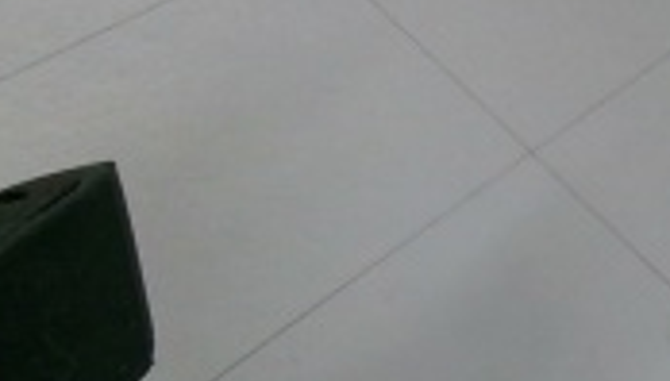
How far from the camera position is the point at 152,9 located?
0.757 ft

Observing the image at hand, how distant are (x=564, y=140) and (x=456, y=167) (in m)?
0.030

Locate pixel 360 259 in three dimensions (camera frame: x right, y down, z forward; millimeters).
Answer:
(6, 16, 190)

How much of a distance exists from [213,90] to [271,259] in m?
0.050

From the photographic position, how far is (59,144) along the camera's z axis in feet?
0.682

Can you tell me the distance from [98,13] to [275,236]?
0.080 m

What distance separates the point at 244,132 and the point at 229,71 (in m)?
0.019

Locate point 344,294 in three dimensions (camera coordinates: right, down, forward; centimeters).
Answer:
(0.3, 2.3, 18.5)

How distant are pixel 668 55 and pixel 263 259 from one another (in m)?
0.123

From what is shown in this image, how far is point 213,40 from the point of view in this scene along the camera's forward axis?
0.225 metres

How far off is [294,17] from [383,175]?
5.4 centimetres

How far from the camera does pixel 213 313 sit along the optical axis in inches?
7.24

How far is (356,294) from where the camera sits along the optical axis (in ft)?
0.608

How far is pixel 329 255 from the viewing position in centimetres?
19.1

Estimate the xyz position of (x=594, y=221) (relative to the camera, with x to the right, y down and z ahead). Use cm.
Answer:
(6.3, 0.7, 19.5)

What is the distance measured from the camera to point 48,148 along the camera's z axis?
0.679ft

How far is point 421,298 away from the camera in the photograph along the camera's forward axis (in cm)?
18.5

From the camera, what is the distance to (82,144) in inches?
8.19
